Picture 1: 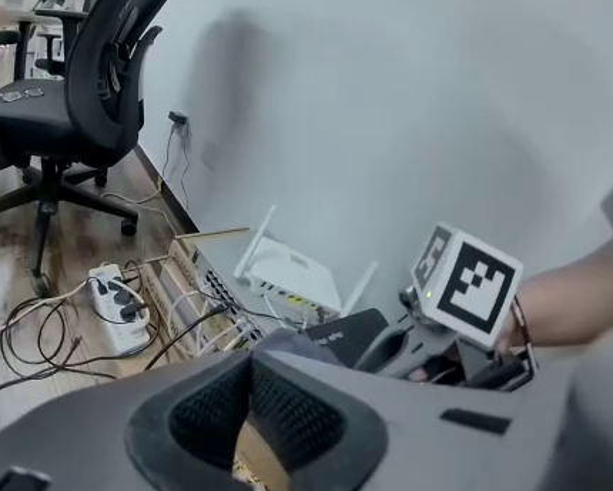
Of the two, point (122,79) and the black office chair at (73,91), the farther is point (122,79).
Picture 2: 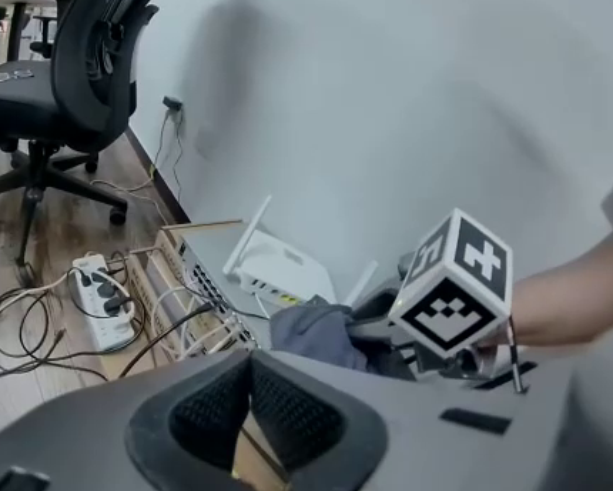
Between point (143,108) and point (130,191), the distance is five hundred twenty-one millimetres.
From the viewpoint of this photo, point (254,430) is two hundred ninety-seven millimetres away.
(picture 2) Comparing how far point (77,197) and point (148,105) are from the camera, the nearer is point (77,197).
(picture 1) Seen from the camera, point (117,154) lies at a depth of four hundred two millimetres.
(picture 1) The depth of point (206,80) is six hundred ten millimetres.
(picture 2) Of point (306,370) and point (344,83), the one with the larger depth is point (344,83).
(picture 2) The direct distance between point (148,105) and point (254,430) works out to one thousand three hundred seventy millimetres.
